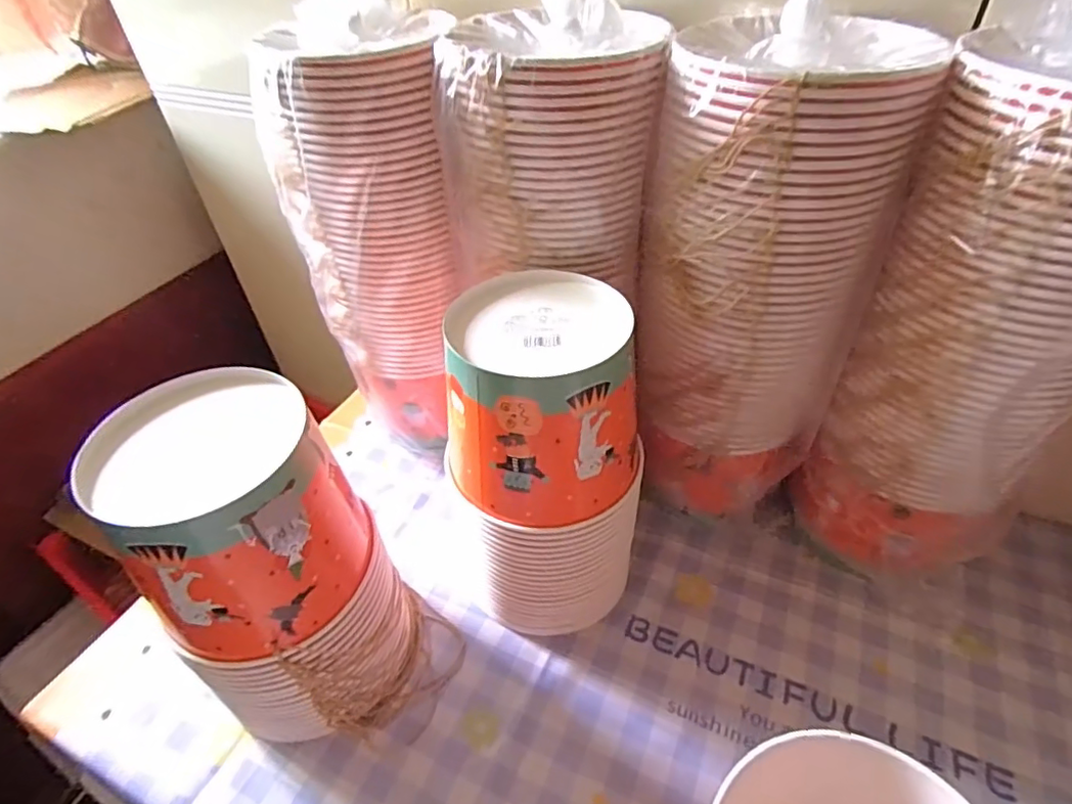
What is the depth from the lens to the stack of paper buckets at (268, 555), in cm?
44.3
